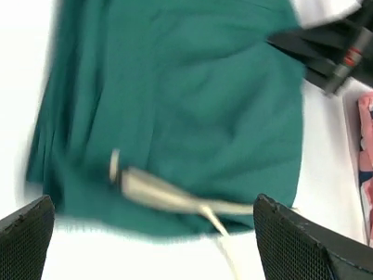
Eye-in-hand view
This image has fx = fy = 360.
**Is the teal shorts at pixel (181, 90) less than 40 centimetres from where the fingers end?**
Yes.

